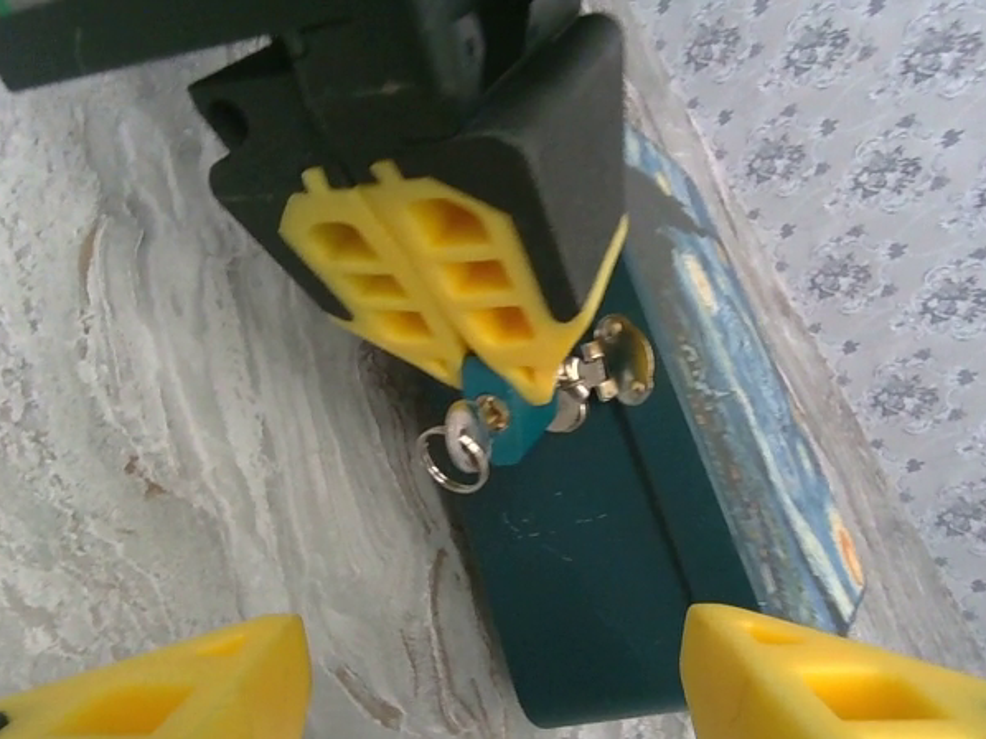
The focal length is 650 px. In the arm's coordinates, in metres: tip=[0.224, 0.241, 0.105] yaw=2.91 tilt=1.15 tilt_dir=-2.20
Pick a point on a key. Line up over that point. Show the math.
Key: pixel (462, 447)
Spot straight below the gripper: (249, 703)
Error right in the image ≈ 0.006 m
Error up in the image ≈ 0.040 m
Image right, in the arm's axes = (cos(yaw), sin(yaw)) = (cos(2.91), sin(2.91)) = (-0.973, 0.230)
Image up, in the arm's axes = (-sin(yaw), cos(yaw)) = (-0.230, -0.973)
Move = error right × image right + error up × image up = 0.006 × (-0.973, 0.230) + 0.040 × (-0.230, -0.973) = (-0.015, -0.038) m
Goal = tip + move = (0.224, 0.241) + (-0.015, -0.038) = (0.209, 0.203) m
Distance to move = √((-0.015)² + (-0.038)²) = 0.041 m
Lined up to begin with (within 0.02 m)? 0.041 ≥ 0.02, so no
